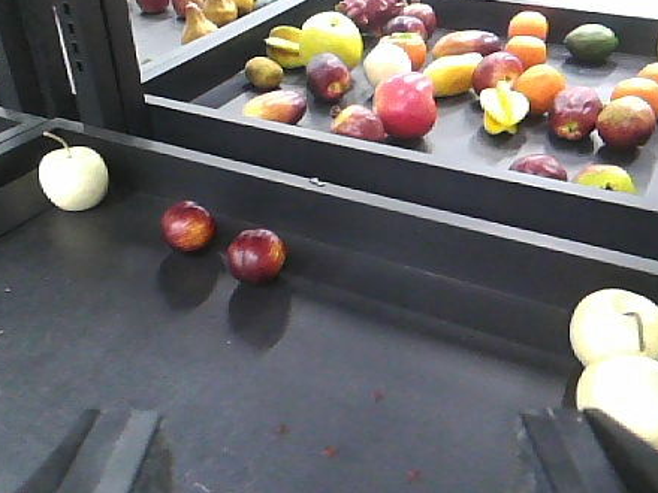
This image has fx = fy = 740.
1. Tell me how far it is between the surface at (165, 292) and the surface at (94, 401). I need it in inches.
6.9 in
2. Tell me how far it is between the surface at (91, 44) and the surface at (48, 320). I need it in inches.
15.3 in
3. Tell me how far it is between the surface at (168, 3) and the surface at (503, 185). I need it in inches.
44.3 in
